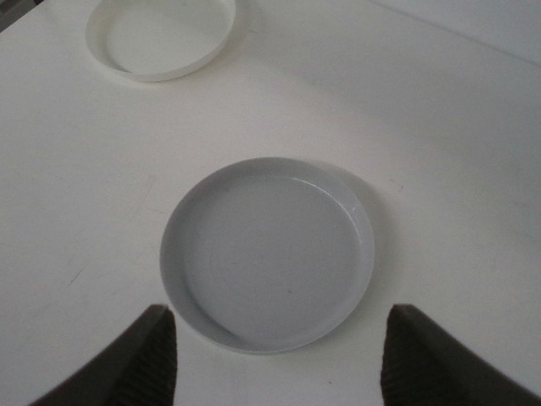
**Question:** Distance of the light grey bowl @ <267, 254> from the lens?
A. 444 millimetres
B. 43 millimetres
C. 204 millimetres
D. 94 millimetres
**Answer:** A

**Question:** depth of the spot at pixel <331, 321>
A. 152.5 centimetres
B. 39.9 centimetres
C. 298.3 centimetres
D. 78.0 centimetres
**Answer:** B

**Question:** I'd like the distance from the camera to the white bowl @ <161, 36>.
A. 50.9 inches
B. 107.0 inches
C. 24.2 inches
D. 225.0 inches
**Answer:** C

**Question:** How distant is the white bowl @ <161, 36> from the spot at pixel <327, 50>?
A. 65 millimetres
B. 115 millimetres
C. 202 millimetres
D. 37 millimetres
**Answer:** C

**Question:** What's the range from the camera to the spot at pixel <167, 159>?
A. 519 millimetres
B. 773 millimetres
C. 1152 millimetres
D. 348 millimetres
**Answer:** A

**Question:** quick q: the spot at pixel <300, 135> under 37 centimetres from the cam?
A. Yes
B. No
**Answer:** B

